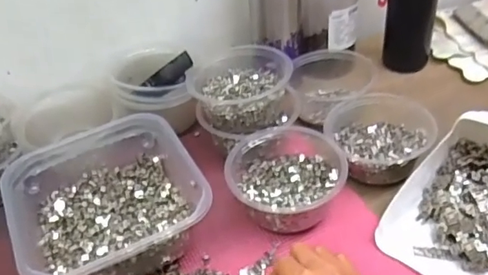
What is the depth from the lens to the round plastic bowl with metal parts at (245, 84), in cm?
57.8
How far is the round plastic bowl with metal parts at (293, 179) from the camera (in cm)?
52.9
